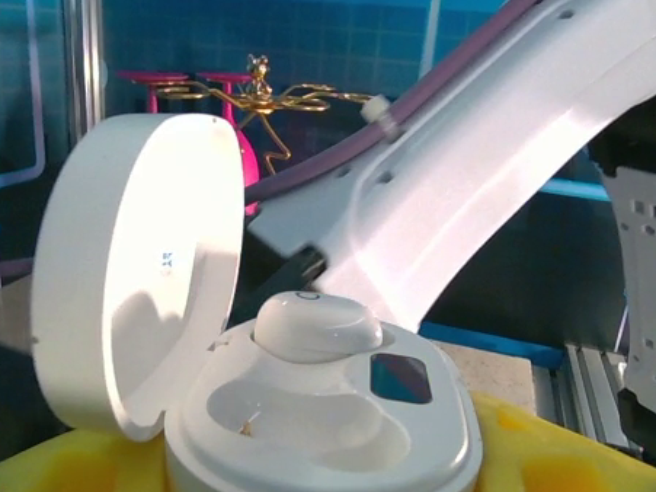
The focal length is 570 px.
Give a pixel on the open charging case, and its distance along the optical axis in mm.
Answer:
[330, 457], 63 mm

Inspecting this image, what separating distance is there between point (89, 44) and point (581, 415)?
2.627 ft

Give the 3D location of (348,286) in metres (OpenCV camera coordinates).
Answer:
(0.006, 0.012, 0.172)

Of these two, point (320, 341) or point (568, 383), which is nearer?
point (320, 341)

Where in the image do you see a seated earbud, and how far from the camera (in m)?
(316, 323), 0.084 m

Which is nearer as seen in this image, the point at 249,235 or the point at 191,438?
the point at 191,438

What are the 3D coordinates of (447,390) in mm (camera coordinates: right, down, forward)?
(16, 19, 77)

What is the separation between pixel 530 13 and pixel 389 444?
20.0 cm

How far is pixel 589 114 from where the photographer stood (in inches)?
8.30

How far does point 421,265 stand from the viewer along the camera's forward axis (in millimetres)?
189

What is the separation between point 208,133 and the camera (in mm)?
80

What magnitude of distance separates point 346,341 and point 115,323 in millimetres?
34

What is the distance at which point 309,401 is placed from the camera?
0.070 m

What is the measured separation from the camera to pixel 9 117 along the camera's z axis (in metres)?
0.736

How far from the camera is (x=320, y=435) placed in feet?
0.217

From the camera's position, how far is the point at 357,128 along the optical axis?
752 mm

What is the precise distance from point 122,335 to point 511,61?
0.586 feet

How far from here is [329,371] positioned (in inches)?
3.04

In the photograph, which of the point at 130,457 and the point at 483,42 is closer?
the point at 130,457
